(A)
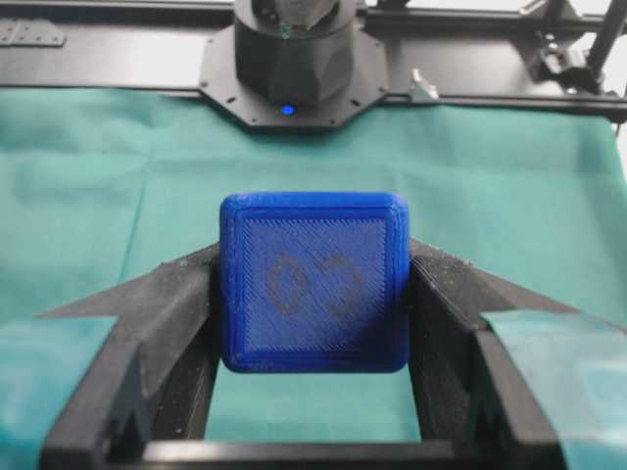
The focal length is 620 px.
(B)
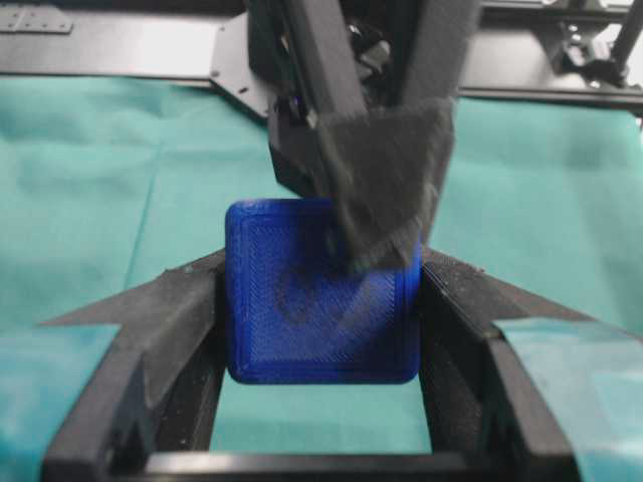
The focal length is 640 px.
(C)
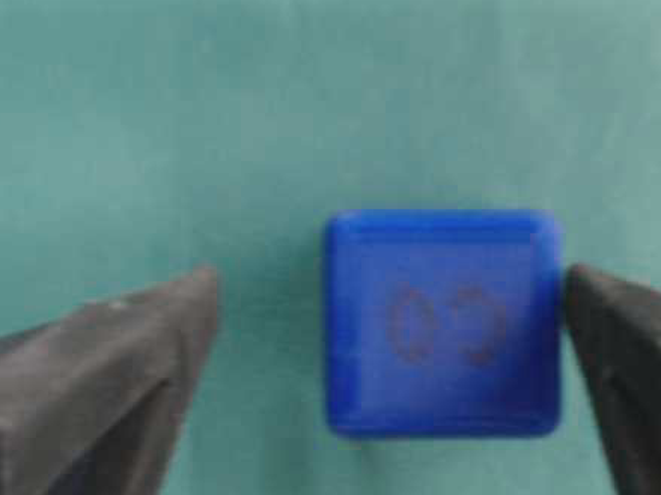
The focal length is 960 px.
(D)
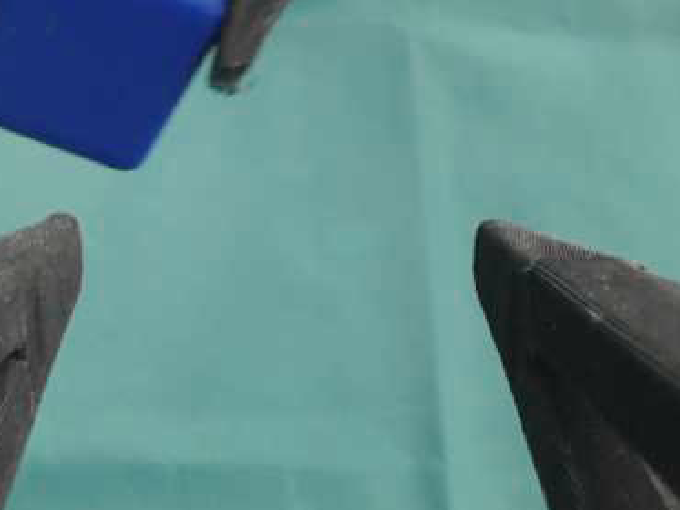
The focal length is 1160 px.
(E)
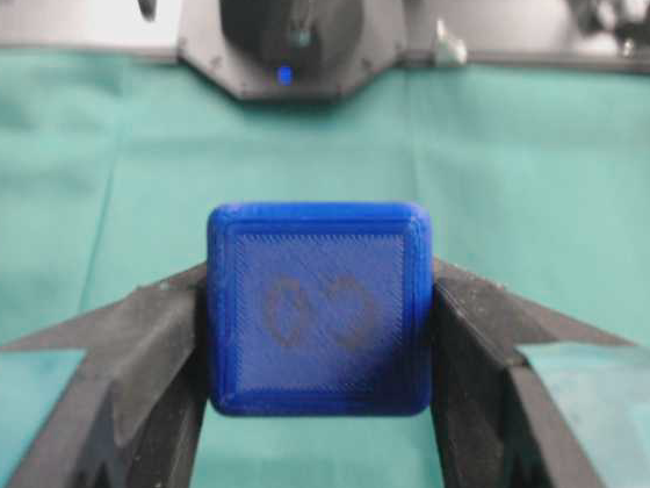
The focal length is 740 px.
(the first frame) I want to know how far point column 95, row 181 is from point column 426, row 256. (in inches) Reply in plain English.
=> Best guess: 19.6 inches.
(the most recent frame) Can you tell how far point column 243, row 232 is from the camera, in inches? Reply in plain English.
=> Approximately 5.4 inches.
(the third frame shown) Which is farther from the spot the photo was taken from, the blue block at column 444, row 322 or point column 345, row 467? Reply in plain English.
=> Point column 345, row 467 sits farther back.
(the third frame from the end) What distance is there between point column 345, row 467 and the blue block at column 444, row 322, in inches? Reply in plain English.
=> 2.1 inches
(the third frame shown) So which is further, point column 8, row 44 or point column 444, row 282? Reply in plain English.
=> I think point column 8, row 44.
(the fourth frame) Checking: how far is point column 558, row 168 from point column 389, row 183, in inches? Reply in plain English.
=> About 3.4 inches, straight-line.
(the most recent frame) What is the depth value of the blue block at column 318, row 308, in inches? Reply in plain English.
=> About 5.4 inches from the camera.
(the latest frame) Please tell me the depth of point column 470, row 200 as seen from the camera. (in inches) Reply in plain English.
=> Somewhere near 22.6 inches.
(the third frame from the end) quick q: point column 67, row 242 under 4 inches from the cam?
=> no
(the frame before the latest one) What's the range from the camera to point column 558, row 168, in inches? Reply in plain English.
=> Around 23.1 inches.
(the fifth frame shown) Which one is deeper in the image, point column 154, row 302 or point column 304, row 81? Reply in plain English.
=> Point column 304, row 81, it's more distant.
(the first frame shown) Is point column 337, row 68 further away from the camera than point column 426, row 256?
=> yes
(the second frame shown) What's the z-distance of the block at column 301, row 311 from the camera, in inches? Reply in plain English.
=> 5.5 inches.
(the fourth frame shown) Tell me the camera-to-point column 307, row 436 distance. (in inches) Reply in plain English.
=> The camera is 19.0 inches from point column 307, row 436.
